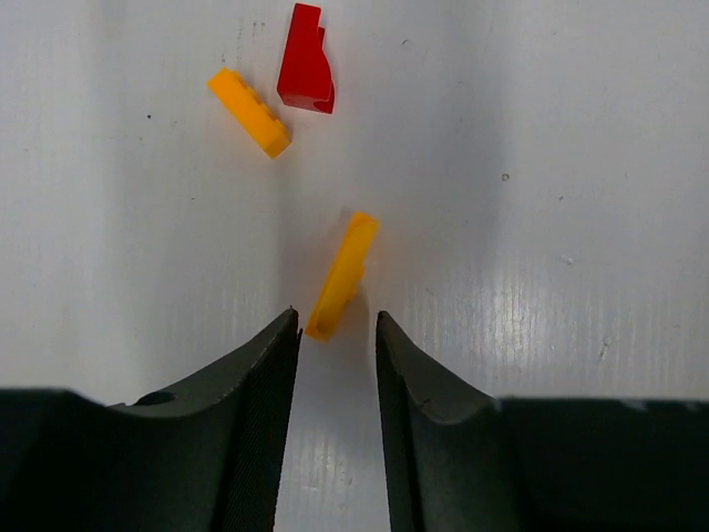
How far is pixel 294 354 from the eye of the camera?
14.2 centimetres

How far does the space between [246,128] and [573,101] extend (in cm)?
12.2

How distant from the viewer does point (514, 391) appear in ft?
0.548

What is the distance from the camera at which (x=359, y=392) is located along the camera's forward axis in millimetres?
169

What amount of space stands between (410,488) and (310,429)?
4.17 inches

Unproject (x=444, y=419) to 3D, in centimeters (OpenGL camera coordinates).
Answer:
(1.3, -2.1, -6.2)

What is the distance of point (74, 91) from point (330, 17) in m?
0.105

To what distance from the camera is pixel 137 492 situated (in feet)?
0.148

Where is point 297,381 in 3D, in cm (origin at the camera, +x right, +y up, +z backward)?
(-2.2, -4.4, -17.0)

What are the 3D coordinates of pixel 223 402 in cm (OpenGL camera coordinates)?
(-2.2, -2.3, -7.4)

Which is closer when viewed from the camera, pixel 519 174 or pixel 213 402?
pixel 213 402

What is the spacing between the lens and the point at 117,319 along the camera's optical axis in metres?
0.172

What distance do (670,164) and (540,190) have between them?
0.164 feet

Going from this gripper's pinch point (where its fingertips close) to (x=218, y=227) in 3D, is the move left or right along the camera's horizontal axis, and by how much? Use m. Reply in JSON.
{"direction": "left", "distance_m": 0.046}

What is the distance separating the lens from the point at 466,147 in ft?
0.540

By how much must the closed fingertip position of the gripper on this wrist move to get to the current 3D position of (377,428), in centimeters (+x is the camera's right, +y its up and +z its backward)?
(1.5, -4.5, -2.0)

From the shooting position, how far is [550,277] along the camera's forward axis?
16.5 cm

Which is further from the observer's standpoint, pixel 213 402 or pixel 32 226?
pixel 32 226

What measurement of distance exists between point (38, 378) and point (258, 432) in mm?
139

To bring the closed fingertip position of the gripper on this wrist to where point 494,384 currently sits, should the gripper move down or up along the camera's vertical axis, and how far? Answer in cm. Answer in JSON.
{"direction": "down", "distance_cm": 2.7}

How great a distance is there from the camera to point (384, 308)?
16.8 centimetres

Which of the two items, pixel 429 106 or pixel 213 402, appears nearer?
pixel 213 402

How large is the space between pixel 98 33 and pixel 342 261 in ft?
0.431

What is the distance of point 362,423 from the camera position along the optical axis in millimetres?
169

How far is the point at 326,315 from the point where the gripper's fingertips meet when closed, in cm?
1.0
